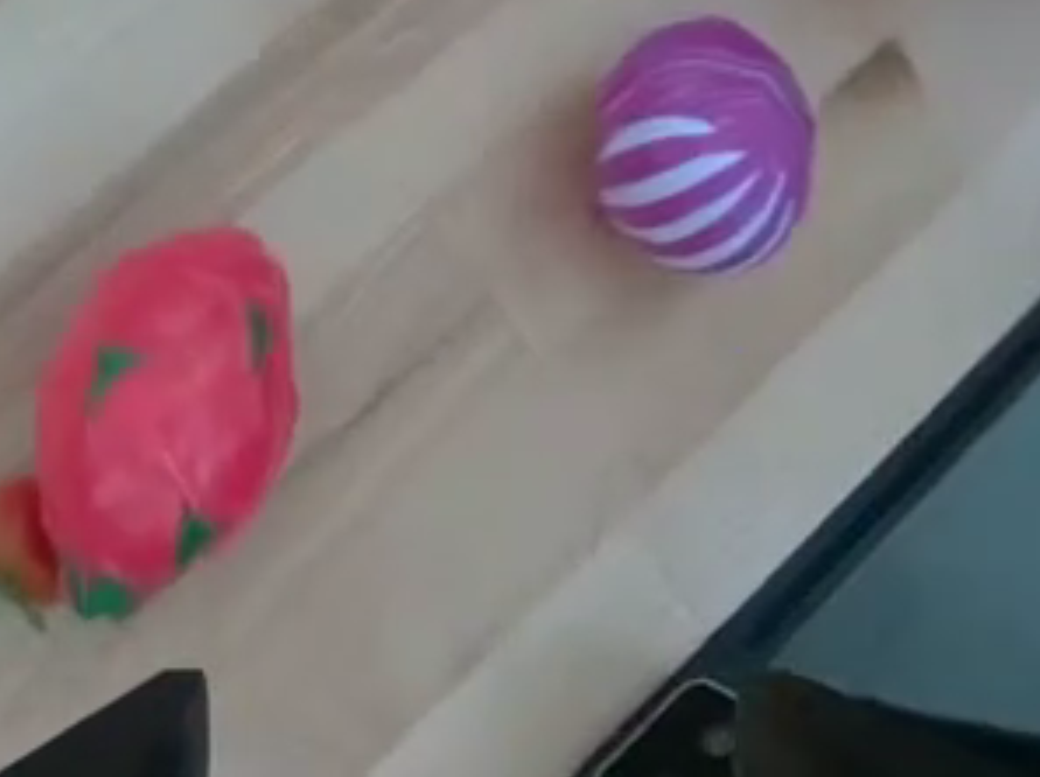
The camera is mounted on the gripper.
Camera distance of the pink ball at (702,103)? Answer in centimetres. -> 22.7cm
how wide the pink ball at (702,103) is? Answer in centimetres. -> 4.4cm
